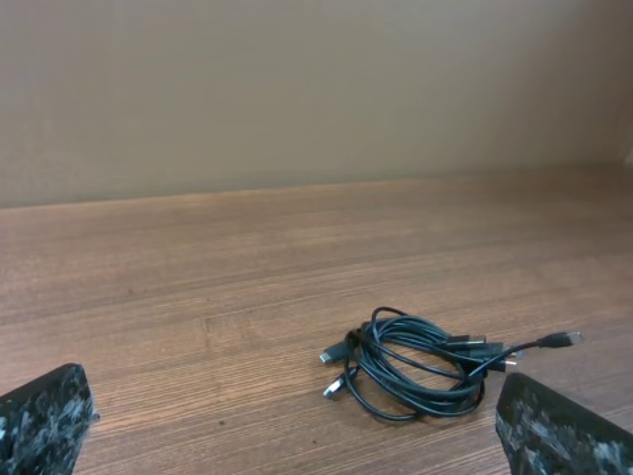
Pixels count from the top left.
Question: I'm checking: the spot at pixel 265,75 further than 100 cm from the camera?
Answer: no

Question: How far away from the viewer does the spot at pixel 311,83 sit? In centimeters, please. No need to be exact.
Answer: About 62 cm.

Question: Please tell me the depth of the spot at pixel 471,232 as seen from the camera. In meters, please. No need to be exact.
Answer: It's roughly 0.57 m from the lens.

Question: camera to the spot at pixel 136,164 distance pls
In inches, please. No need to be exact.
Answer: It's roughly 23 in from the lens.

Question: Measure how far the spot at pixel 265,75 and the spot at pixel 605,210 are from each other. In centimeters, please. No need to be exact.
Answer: Around 56 cm, point to point.

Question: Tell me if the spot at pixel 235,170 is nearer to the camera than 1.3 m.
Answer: yes

